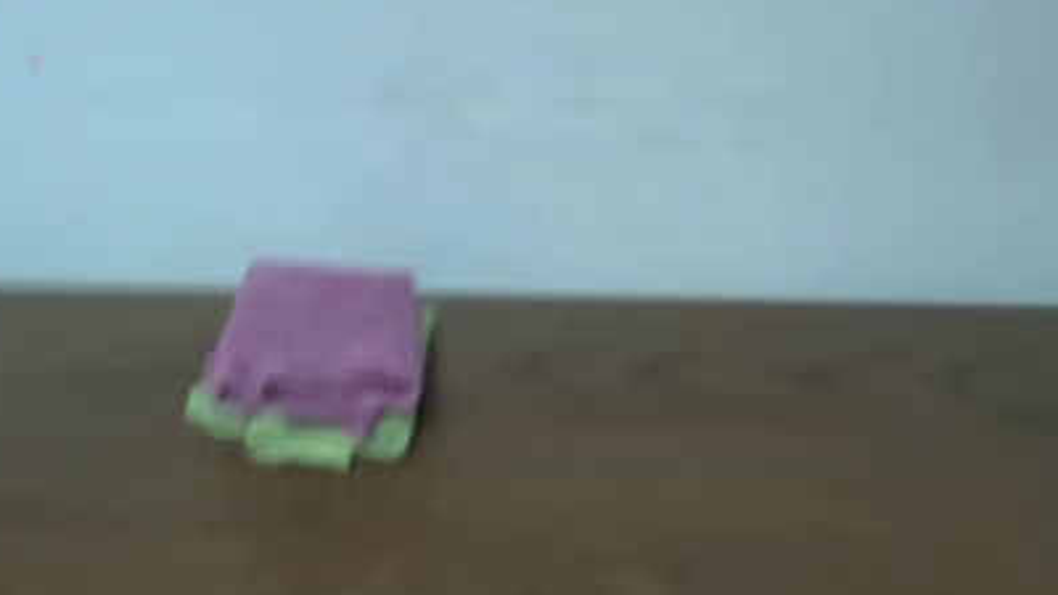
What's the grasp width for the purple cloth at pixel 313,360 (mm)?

~116 mm

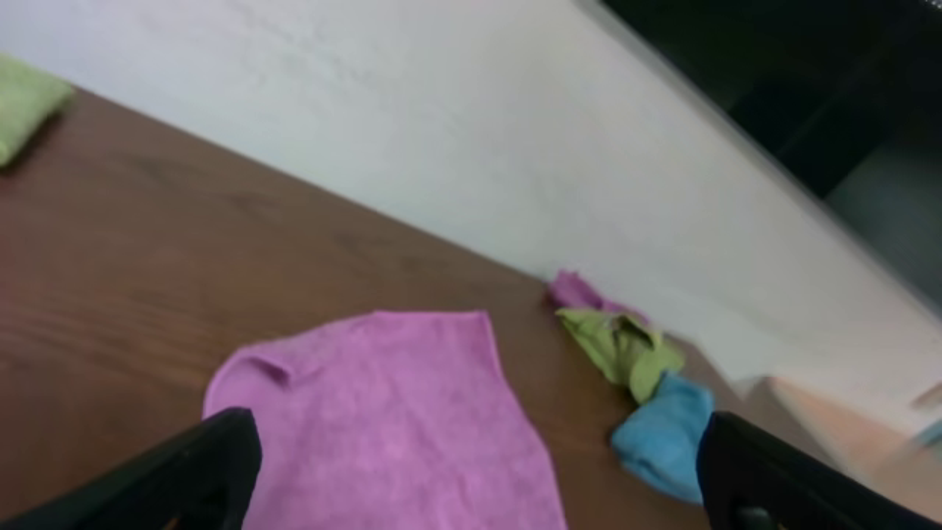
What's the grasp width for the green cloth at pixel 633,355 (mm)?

~86 mm

